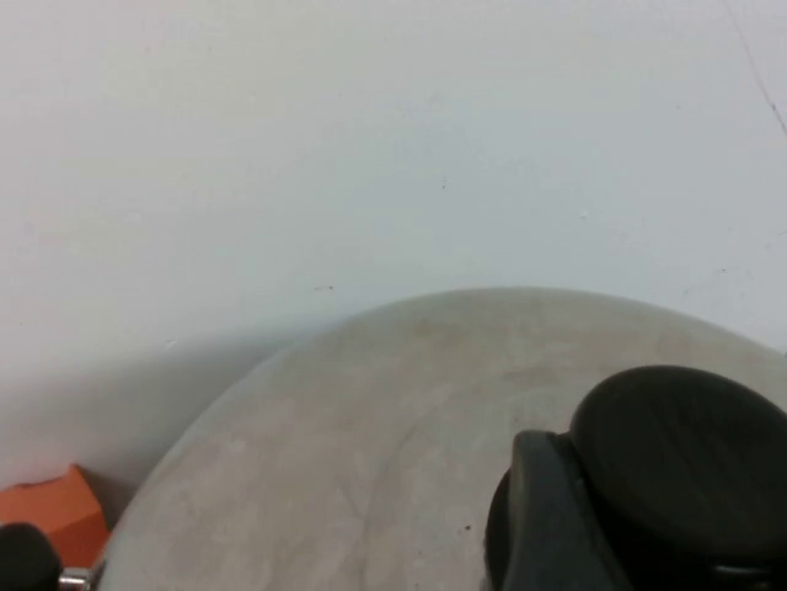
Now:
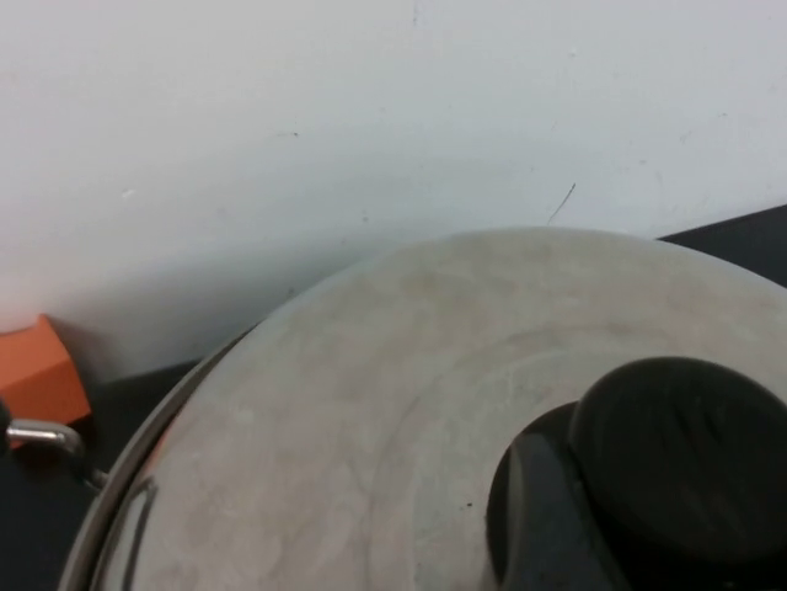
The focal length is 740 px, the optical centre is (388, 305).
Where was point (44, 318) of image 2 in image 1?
[75, 468]
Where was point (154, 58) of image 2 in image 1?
[210, 221]
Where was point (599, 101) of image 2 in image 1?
[609, 258]
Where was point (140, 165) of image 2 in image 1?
[186, 317]
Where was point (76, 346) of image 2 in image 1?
[107, 497]
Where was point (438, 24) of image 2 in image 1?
[465, 190]
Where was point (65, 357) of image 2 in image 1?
[96, 508]
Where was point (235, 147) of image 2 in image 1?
[275, 299]
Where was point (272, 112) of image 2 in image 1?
[312, 268]
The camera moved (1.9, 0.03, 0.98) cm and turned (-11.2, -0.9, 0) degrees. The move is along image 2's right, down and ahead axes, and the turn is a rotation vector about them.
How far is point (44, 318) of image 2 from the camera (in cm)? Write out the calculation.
Same point in image 1: (75, 468)
Lens distortion: small
Corrected for the turn = (75, 468) rotated by (11.2, 0.9, 0) degrees = (96, 320)
Parallax in x = 96 − 44 = 52 px
Pixels from centre = 96 − 388 = -292 px
Depth = (focal length × move right − pixels from centre × move ahead) / parallax = (740 × 1.9 − (-292) × 0.98) / 52 = (1406 − (-286.16)) / 52 = 1692.16 / 52 = 32.5 cm
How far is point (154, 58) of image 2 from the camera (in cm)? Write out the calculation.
Same point in image 1: (210, 221)
Lens distortion: small
Corrected for the turn = (210, 221) rotated by (11.2, 0.9, 0) degrees = (215, 70)
Parallax in x = 215 − 154 = 61 px
Pixels from centre = 215 − 388 = -173 px
Depth = (focal length × move right − pixels from centre × move ahead) / parallax = (740 × 1.9 − (-173) × 0.98) / 61 = (1406 − (-169.54)) / 61 = 1575.54 / 61 = 25.8 cm
